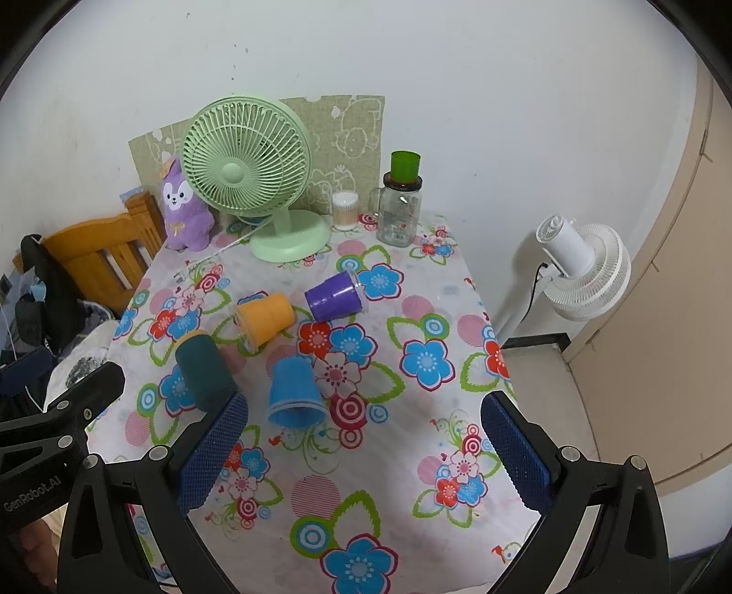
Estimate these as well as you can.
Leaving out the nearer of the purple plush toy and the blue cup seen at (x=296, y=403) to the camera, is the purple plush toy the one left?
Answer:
Yes.
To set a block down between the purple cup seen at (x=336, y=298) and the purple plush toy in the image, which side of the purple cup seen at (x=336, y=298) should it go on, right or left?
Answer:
Left.
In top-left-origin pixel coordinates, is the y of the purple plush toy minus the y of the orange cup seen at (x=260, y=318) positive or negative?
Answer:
Negative.
